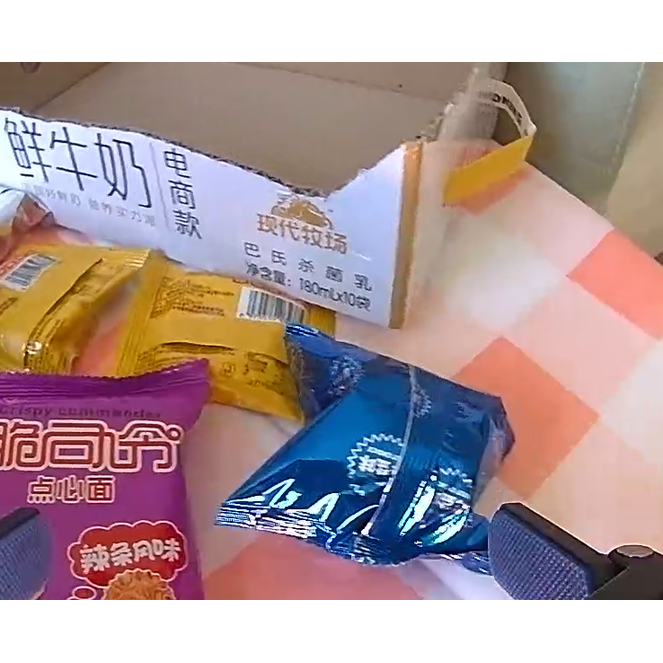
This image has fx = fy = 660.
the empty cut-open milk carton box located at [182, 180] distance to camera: 253 mm
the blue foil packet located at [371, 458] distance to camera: 180 mm
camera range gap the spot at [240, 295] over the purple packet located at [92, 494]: 71 mm
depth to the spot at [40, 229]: 313 mm
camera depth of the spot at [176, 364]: 227 mm
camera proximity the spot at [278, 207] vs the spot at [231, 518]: the spot at [231, 518]
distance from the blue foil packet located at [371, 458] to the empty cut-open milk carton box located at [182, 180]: 137 mm
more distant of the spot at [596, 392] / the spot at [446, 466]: the spot at [596, 392]
